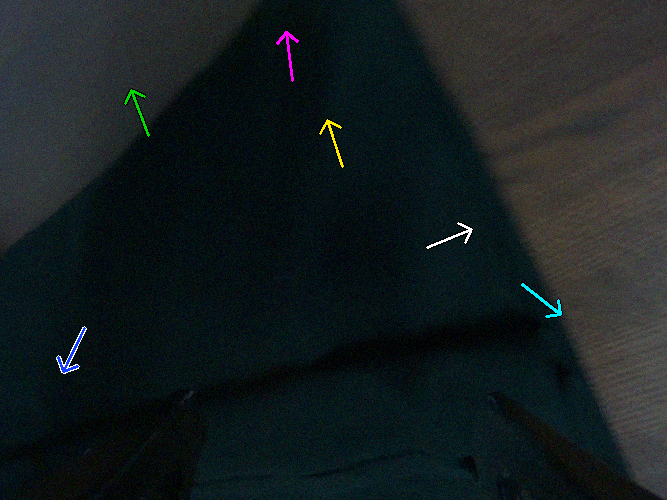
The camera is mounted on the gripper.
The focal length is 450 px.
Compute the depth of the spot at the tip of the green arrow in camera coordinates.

approx. 27.1 cm

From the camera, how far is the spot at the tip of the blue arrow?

approx. 32.8 cm

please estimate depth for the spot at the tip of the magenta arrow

approx. 21.2 cm

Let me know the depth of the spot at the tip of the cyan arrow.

approx. 16.6 cm

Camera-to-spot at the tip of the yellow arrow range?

approx. 20.6 cm

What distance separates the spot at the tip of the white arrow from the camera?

approx. 17.9 cm

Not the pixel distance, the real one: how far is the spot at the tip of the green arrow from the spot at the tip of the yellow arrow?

approx. 14.1 cm

